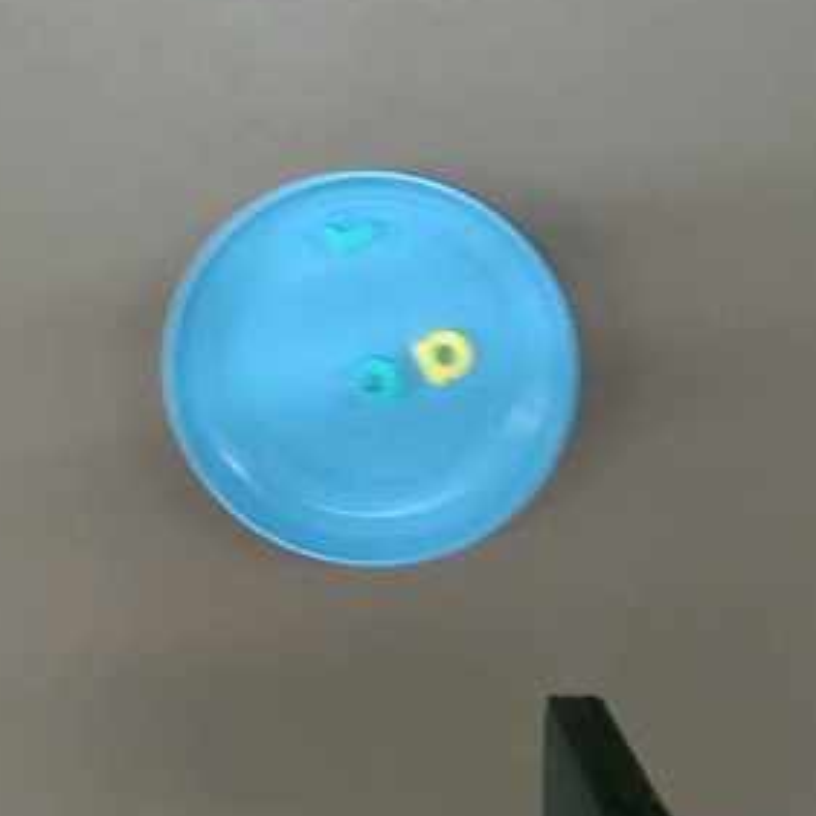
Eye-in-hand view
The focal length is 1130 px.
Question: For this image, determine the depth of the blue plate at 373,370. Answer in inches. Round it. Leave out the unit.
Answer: 22

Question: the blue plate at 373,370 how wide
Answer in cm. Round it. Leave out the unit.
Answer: 20

